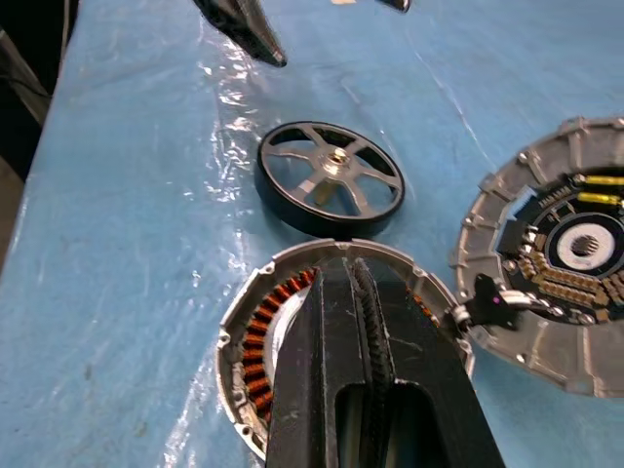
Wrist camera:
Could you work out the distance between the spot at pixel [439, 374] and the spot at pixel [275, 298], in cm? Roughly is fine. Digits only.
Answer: 11
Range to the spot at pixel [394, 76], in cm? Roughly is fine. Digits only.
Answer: 31
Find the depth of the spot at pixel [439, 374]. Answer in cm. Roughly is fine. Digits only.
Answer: 6
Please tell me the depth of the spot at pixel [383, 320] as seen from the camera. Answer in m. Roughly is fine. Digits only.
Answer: 0.07
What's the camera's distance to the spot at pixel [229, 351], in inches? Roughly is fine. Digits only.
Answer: 6
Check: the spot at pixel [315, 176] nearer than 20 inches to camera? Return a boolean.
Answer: true
